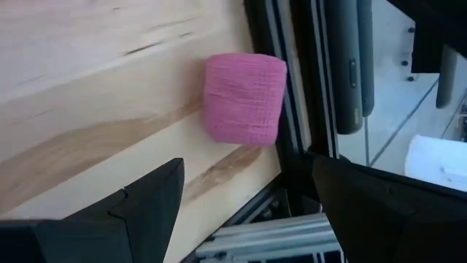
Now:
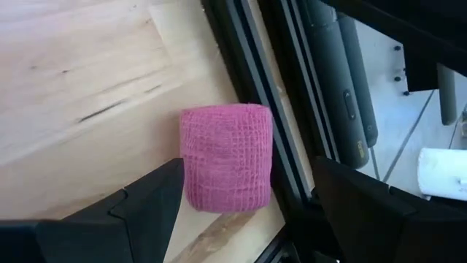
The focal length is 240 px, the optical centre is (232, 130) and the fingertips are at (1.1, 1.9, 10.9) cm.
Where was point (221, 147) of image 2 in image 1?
[242, 89]
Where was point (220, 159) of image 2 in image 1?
[240, 99]
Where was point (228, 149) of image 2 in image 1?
[248, 91]
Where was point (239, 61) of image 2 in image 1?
[261, 17]
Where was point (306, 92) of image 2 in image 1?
[316, 56]
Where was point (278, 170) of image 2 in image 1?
[282, 122]
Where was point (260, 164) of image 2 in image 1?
[273, 108]
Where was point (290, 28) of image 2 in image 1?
out of view
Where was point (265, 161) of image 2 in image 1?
[277, 105]
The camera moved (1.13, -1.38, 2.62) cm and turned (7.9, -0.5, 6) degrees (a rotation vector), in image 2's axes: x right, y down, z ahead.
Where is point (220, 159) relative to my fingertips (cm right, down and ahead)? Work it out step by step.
Match in image 1: (240, 99)
Lens distortion: small
With the camera's turn undone = (240, 99) rotated by (-7.9, 0.5, -6) degrees = (240, 131)
Parallax in y = 131 - 159 = -28 px
Pixels from centre = 131 - 130 = 1 px
Depth = (focal length * move down - pixels from centre * move ahead) / parallax = (240 * (-1.38) - 1 * 2.62) / (-28) = (-331.2 - 2.62) / (-28) = -333.82 / (-28) = 11.9 cm
Right of the camera = (x - centre x) * depth / focal length = (220 - 232) * 11.9 / 240 = -0.6 cm
Down from the camera = (y - centre y) * depth / focal length = (159 - 130) * 11.9 / 240 = 1.4 cm
From the fingertips = (right, down, depth) - fingertips = (-0.6, 1.4, 11.9) - (1.1, 1.9, 10.9) = (-1.7, -0.5, 1.0) cm
Would the fingertips close on that exact spot? maybe
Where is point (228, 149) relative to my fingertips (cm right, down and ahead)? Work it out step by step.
Match in image 1: (248, 91)
Lens distortion: small
With the camera's turn undone = (248, 91) rotated by (-7.9, 0.5, -6) degrees = (247, 123)
Parallax in y = 123 - 149 = -26 px
Pixels from centre = 123 - 130 = -7 px
Depth = (focal length * move down - pixels from centre * move ahead) / parallax = (240 * (-1.38) - (-7) * 2.62) / (-26) = (-331.2 - (-18.34)) / (-26) = -312.86 / (-26) = 12.0 cm
Right of the camera = (x - centre x) * depth / focal length = (228 - 232) * 12.0 / 240 = -0.2 cm
Down from the camera = (y - centre y) * depth / focal length = (149 - 130) * 12.0 / 240 = 0.9 cm
From the fingertips = (right, down, depth) - fingertips = (-0.2, 0.9, 12.0) - (1.1, 1.9, 10.9) = (-1.3, -1.0, 1.1) cm
Would the fingertips close on that exact spot? maybe
